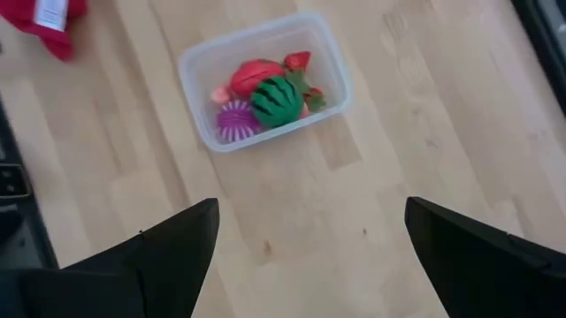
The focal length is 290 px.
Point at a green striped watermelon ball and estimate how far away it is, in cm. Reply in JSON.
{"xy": [276, 100], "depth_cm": 31.4}
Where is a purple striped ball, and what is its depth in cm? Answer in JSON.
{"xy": [235, 119], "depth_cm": 34.7}
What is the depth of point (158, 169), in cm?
37.9
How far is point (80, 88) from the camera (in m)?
0.383
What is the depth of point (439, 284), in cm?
8.6
